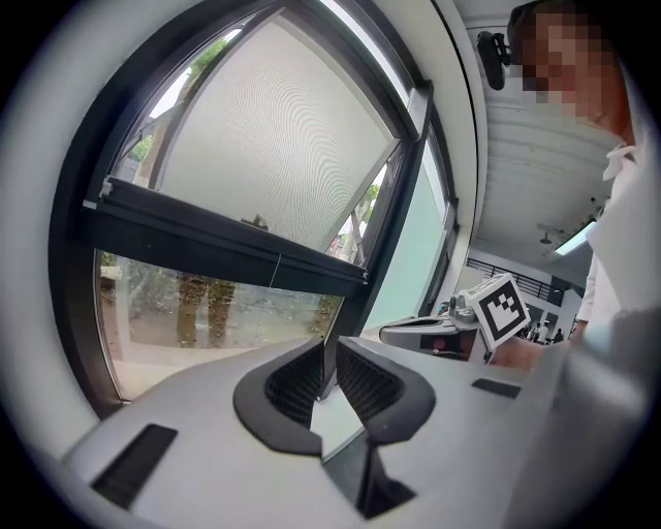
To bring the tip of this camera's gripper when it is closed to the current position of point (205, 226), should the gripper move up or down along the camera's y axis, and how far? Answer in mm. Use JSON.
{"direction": "up", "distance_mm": 120}

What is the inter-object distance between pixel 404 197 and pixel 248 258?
673 millimetres

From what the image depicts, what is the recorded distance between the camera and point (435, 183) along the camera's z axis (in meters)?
1.330

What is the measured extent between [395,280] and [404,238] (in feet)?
1.079

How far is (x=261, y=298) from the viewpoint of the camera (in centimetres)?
59.2

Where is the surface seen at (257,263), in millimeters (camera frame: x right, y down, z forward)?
(-161, 3, 335)

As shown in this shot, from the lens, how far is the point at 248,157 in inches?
17.96

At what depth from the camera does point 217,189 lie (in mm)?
461

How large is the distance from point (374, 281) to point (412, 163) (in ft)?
1.983

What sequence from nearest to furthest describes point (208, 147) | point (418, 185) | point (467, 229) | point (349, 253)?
point (208, 147)
point (349, 253)
point (418, 185)
point (467, 229)

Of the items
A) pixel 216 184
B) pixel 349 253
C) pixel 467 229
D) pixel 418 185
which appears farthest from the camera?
pixel 467 229

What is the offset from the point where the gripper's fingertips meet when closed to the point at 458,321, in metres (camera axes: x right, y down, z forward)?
(0.154, 0.021, 0.047)

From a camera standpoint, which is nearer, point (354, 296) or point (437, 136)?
point (354, 296)

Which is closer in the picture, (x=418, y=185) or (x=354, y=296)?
(x=354, y=296)

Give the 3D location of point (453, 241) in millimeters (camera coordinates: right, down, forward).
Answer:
(2417, -415, 2544)

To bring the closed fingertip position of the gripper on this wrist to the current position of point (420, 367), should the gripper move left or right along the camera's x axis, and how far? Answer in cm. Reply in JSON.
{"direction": "right", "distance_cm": 3.5}

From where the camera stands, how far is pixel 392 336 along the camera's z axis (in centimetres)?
18.4

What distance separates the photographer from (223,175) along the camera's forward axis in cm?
44.6

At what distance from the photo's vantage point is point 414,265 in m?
1.356

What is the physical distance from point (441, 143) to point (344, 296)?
176.1 cm

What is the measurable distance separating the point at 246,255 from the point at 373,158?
2.581ft

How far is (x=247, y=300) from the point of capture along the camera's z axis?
0.560m

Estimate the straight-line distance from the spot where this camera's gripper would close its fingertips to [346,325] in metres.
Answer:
0.633

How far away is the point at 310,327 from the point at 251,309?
1.049 ft

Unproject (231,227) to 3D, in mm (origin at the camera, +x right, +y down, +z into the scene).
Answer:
(-193, -69, 278)

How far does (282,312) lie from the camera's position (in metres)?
0.674
